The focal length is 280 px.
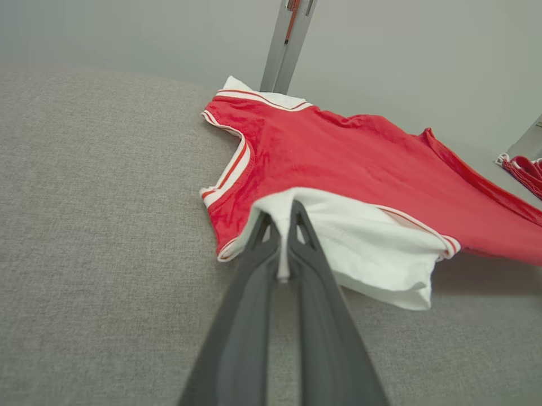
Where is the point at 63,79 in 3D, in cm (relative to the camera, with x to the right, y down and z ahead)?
(-25.3, -15.2, 32.5)

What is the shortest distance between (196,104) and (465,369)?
0.388m

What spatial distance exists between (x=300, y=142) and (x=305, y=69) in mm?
516

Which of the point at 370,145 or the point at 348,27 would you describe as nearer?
the point at 370,145

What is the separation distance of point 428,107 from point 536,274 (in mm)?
712

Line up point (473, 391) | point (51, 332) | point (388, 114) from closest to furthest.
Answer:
point (51, 332), point (473, 391), point (388, 114)

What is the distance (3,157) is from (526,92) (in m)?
1.303

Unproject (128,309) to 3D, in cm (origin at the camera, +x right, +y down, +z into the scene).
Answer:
(-8.6, 6.4, 16.6)

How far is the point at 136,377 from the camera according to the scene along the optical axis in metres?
0.148

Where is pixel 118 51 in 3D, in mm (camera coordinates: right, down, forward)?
(-356, -355, 625)

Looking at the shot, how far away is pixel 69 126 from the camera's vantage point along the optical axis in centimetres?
25.9

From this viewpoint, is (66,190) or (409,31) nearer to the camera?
(66,190)

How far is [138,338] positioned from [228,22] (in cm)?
67.8

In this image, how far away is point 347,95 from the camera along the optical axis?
79.1cm

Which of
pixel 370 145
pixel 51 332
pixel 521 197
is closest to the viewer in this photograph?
pixel 51 332

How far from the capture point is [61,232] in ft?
0.605

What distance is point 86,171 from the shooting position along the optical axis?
0.224m

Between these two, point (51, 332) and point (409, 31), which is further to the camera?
point (409, 31)

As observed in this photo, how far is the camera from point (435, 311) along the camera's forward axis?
22.8cm

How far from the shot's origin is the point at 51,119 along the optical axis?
26.0cm

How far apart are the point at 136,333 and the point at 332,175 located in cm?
20.2

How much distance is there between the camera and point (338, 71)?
73.7cm

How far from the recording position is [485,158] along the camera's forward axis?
0.545m
